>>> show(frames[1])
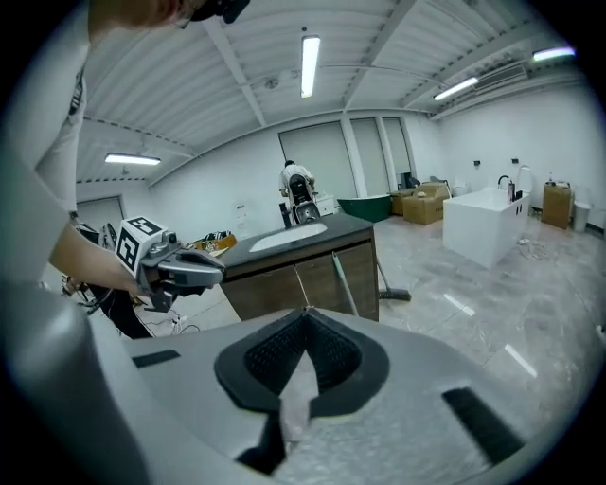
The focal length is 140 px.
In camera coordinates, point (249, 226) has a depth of 3.27m.
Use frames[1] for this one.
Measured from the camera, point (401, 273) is 1.30m away.
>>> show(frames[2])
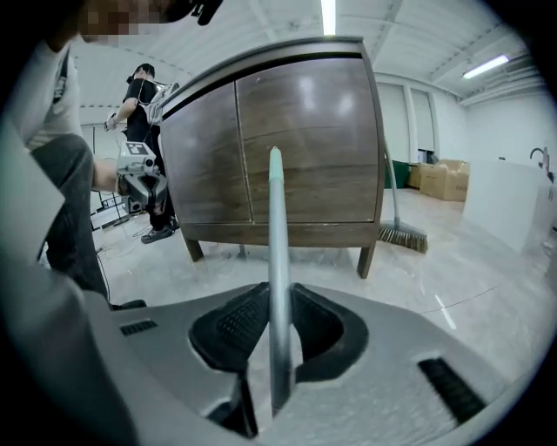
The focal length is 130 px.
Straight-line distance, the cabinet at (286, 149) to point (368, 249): 0.38m.
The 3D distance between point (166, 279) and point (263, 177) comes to 0.63m.
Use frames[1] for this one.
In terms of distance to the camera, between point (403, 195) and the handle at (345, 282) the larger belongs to point (403, 195).
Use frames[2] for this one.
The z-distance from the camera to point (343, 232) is 0.36m.
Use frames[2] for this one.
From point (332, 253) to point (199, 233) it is 0.59m.
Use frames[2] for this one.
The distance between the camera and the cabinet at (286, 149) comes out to 0.32m.
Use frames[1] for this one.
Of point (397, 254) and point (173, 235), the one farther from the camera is point (397, 254).
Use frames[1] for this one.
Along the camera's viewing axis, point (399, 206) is 2.88m out.
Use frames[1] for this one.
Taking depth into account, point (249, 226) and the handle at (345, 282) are 3.10m apart.
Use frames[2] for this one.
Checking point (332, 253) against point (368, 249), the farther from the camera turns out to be point (332, 253).
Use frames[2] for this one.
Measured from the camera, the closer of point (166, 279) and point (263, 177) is point (263, 177).
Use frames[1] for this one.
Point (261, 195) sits 3.27m from the camera.
